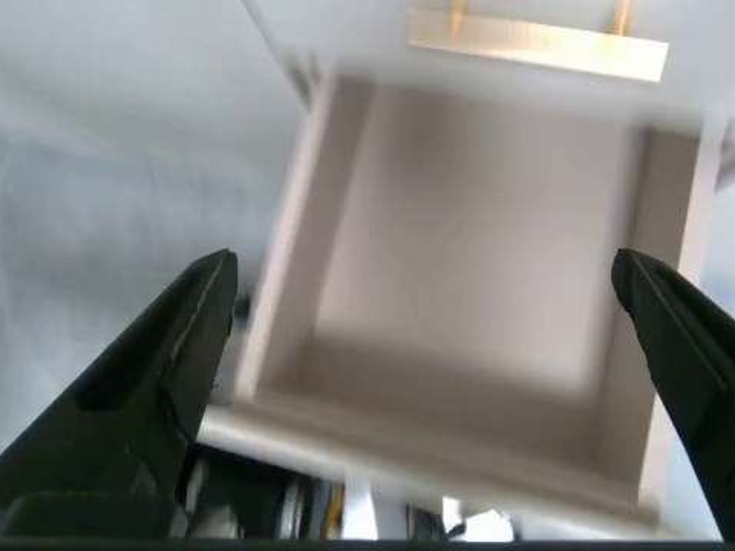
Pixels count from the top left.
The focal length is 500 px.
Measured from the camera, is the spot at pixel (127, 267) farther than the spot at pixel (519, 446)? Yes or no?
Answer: Yes
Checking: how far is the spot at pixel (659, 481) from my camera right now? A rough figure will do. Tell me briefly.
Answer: About 37 cm from the camera.
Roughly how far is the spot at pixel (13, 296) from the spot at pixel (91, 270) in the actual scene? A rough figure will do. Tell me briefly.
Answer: I'd say 22 cm.
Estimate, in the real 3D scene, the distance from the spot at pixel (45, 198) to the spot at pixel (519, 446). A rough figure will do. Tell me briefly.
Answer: That's roughly 106 cm.
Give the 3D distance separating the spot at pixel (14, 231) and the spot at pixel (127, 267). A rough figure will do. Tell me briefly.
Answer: Approximately 28 cm.
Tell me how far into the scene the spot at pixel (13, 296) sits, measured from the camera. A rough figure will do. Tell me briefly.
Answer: The spot at pixel (13, 296) sits about 112 cm away.
